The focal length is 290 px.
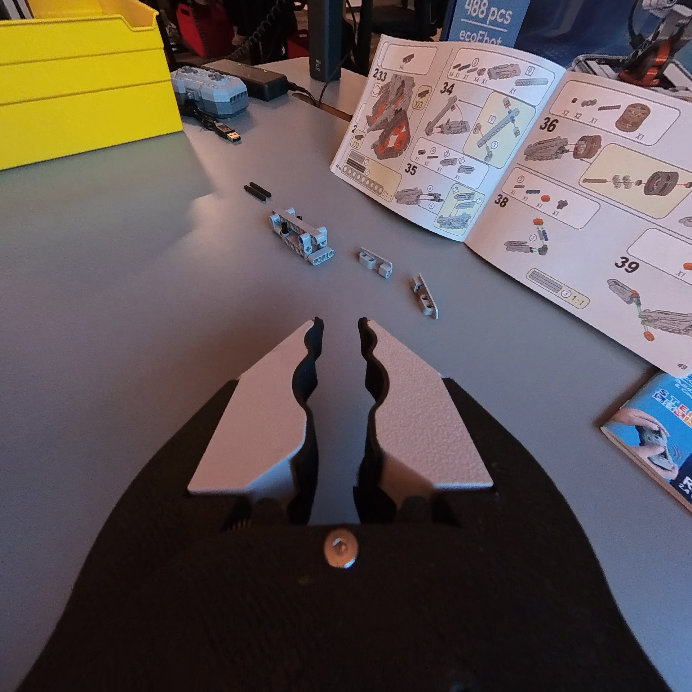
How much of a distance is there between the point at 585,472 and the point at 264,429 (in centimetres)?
18.4

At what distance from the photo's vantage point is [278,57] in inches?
97.95

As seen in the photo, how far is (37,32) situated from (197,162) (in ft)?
0.46

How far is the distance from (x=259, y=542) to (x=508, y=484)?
5.3cm

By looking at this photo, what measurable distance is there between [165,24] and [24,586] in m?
4.68

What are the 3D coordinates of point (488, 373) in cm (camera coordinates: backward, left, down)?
(-19.5, -9.6, 1.8)

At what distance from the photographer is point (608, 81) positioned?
181 millimetres

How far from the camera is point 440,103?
0.775ft

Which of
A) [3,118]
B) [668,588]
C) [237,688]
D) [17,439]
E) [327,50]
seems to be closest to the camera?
[237,688]

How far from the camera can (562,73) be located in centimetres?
19.6

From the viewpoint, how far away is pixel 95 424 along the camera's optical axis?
0.16 m

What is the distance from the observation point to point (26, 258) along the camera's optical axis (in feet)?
0.76

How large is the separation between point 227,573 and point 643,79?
1.017 feet

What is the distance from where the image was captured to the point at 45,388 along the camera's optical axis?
172 millimetres

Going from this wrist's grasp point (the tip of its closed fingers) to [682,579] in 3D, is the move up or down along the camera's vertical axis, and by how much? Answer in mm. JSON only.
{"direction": "down", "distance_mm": 123}

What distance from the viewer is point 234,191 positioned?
30.2 cm

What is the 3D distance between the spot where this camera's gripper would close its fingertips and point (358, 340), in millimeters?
54

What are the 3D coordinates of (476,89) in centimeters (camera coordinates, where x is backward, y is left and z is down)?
(-21.6, -9.7, -19.0)

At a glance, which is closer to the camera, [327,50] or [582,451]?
[582,451]

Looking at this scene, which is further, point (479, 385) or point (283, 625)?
point (479, 385)

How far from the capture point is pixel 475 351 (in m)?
0.20

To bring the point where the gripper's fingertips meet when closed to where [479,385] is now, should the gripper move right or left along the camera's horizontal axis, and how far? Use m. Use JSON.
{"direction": "right", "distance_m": 0.089}

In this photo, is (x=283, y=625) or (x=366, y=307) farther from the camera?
(x=366, y=307)

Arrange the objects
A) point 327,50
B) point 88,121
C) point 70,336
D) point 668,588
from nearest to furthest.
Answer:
1. point 668,588
2. point 70,336
3. point 88,121
4. point 327,50

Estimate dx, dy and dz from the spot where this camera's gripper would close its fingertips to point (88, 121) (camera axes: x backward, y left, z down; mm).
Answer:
(-156, 273, -226)

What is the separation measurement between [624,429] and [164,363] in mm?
285

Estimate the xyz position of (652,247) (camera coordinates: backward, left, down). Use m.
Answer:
(-0.189, -0.199, -0.064)
